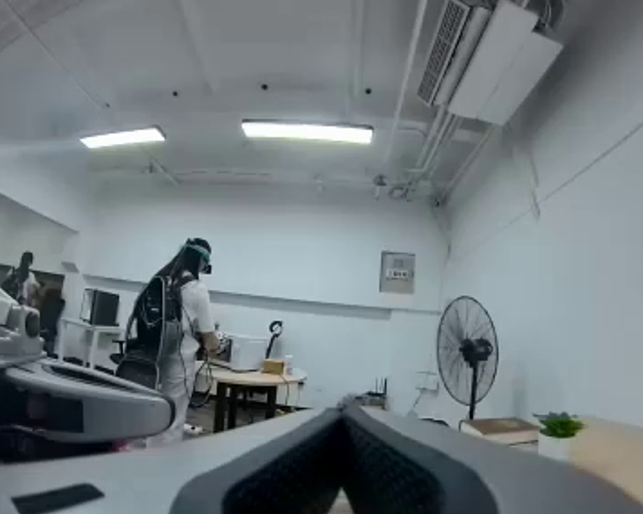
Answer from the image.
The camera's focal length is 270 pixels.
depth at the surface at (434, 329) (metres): 3.18
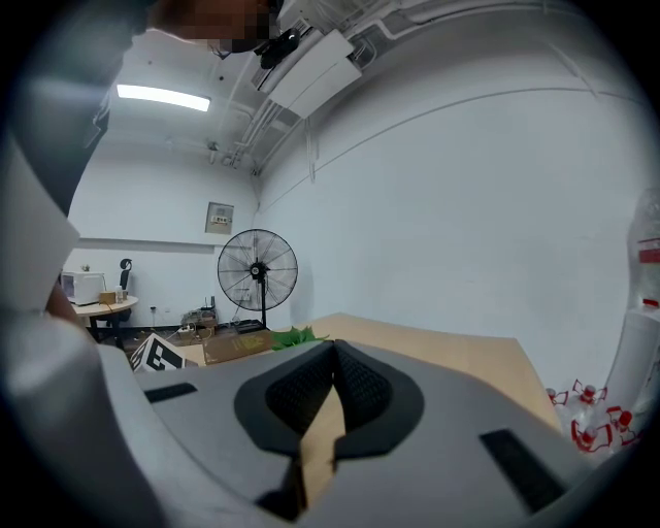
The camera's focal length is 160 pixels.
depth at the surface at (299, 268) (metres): 1.61
